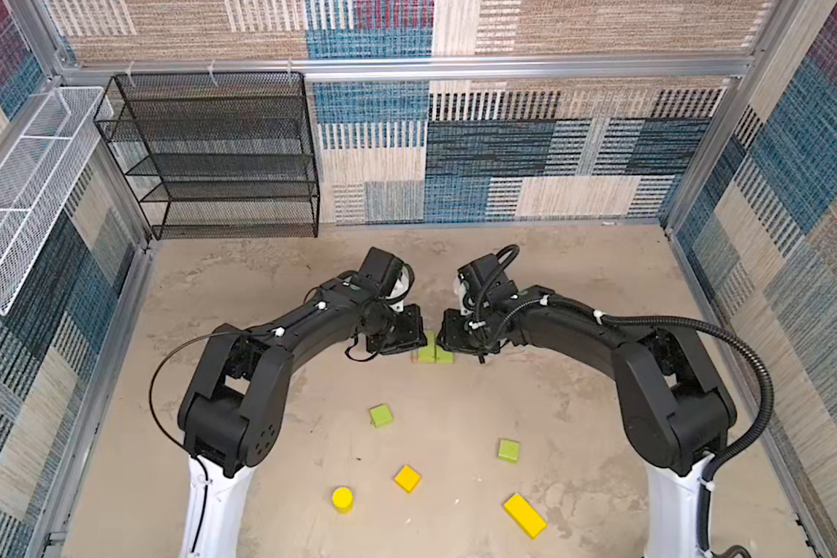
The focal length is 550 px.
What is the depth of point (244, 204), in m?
1.22
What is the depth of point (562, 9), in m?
0.90
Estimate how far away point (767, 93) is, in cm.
95.4
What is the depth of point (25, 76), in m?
0.89
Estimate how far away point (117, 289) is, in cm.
117.1
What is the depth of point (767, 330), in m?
0.97
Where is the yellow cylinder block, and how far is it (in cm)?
(344, 500), 83.2 cm
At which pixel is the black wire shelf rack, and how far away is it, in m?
(204, 157), 1.126 m
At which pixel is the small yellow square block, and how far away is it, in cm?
(407, 478), 87.2 cm
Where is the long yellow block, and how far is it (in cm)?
(517, 507), 84.6 cm
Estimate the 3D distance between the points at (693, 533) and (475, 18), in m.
0.80
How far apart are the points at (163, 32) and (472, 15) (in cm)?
51.1
